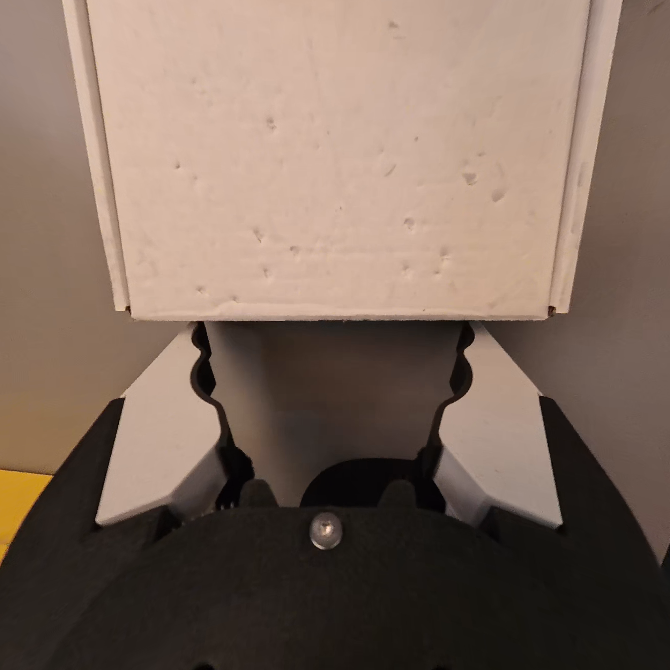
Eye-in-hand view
Of the spot at (592, 156) and the spot at (293, 447), the one nearer the lens is the spot at (592, 156).
Between the spot at (617, 153) and the spot at (189, 444), the object deeper in the scene is the spot at (617, 153).
A straight line from the spot at (617, 153) to the spot at (592, 156) would be 7 centimetres long.
